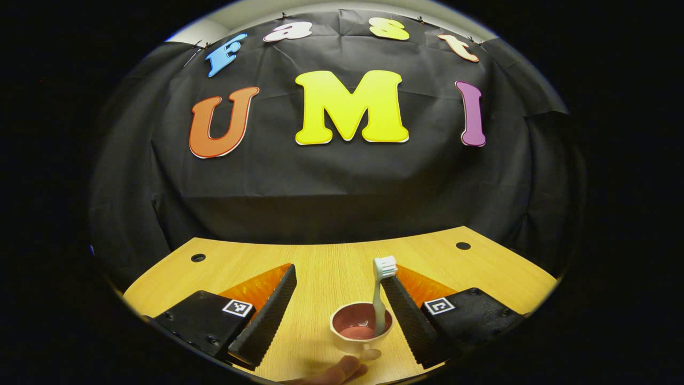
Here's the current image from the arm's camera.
Please compute the straight-line distance between the point at (232, 85) and the point at (277, 107). I need it in inches.

10.0 inches

For this image, determine the depth of the point at (445, 300). I need it in inches.

2.6 inches

I'd like to know the distance between the point at (444, 89) and the point at (453, 137). I need it in inches.

8.9 inches

For the log: distance between the point at (445, 300) and the point at (305, 267)? I need it in inches.

14.9 inches

distance camera the point at (284, 116)
I need it in inches.

17.5 inches

Tell me the distance from the viewpoint to the point at (232, 85). I need it in inches.

15.8 inches

